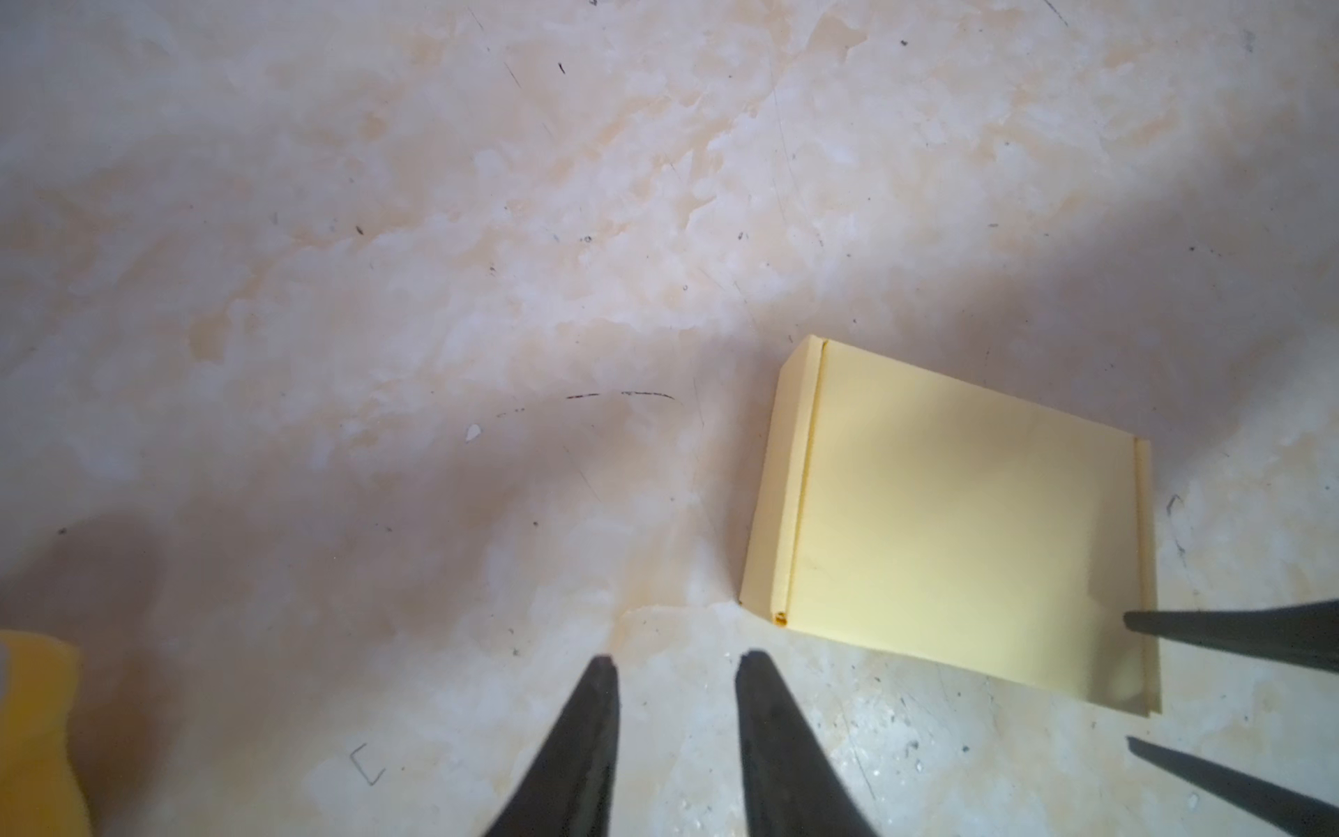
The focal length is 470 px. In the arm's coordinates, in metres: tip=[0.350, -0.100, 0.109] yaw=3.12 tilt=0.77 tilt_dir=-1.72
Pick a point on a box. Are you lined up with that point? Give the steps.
Box: pixel (956, 522)
Where the gripper would land if it went straight down: (644, 626)
Gap right in the image ≈ 0.113 m
Gap up in the image ≈ 0.036 m
Image right, in the arm's axes = (cos(yaw), sin(yaw)) = (cos(3.12), sin(3.12)) = (-1.000, 0.022)
Image up, in the arm's axes = (-sin(yaw), cos(yaw)) = (-0.022, -1.000)
Move = gap right · image right + gap up · image up = 0.113 · (-1.000, 0.022) + 0.036 · (-0.022, -1.000) = (-0.114, -0.034) m
Target = tip + move = (0.350, -0.100) + (-0.114, -0.034) = (0.236, -0.134) m
Distance to move = √((-0.114)² + (-0.034)²) = 0.119 m
Lined up (within 0.02 m)? 0.119 ≥ 0.02, so no
